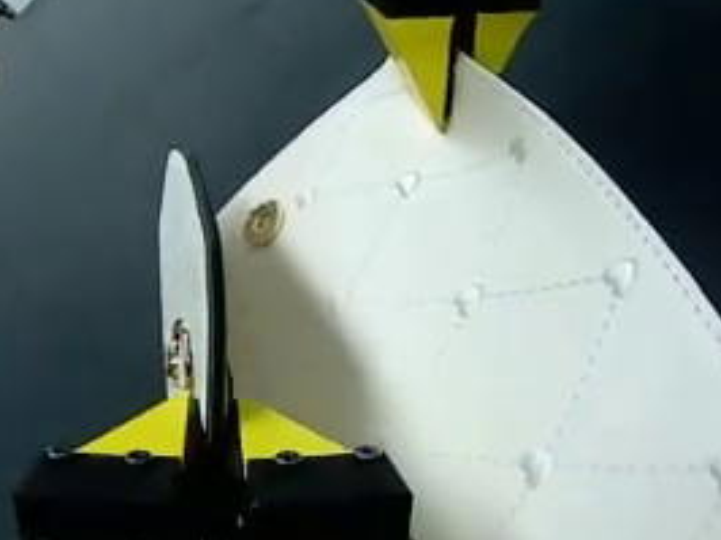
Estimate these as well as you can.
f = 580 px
Which one is more in the foreground, the surface at [578, 123] or the surface at [651, 294]? Answer: surface at [651, 294]
Estimate the camera's range to the surface at [578, 226]. Report lengths in cm. Just the number. Answer: 13.0
depth of the surface at [432, 525]
Report lengths in cm. Just the number. Answer: 12.1
How much is the distance from the surface at [578, 123] to the surface at [432, 525]? Report lengths in cm. Just the number. Answer: 15.3
Need depth of the surface at [603, 522] from the camera. Report lengths in cm. Just the number. Answer: 9.8
From the surface at [651, 294], how far is the surface at [627, 156]? Report lengths in cm. Just the number. Answer: 9.1
Which of the surface at [627, 156] and the surface at [120, 383] is at the greater distance from the camera? Answer: surface at [120, 383]
